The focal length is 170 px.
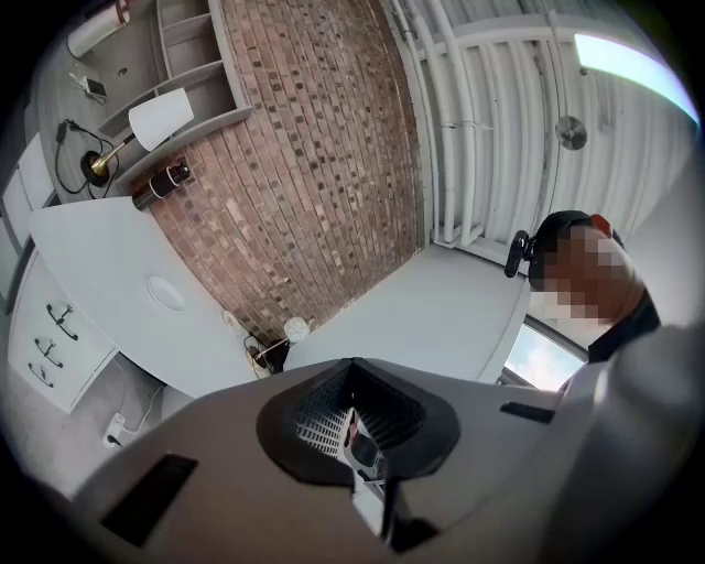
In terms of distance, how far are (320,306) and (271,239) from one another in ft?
1.927

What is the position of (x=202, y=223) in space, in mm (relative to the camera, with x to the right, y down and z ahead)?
(-663, -250, 578)

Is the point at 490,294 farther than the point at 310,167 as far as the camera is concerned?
Yes

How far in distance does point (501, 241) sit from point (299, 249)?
1.839m

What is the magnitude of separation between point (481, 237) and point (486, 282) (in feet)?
1.669

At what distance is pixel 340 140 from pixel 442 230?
4.011ft

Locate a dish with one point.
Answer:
[166,292]

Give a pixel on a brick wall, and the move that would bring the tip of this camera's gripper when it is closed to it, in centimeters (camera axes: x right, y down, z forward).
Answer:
(321, 166), offset (-16.6, -65.4, 67.8)

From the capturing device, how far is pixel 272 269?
2.864 ft

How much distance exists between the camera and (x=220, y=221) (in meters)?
0.628

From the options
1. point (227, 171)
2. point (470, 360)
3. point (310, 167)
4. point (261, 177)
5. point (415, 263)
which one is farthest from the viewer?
point (415, 263)

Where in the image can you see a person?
[622, 325]

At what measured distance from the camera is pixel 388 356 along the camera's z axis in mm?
1036

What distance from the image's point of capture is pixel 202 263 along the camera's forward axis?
0.639 meters

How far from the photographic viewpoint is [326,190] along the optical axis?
0.865 meters

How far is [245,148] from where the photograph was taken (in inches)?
21.67

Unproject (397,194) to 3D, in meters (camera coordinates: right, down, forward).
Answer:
(0.358, -0.654, 1.183)

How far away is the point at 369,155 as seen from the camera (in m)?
0.914

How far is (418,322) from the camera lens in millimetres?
1168

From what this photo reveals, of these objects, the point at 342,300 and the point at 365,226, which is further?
the point at 342,300

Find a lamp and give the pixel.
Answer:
[155, 120]

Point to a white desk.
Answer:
(100, 259)
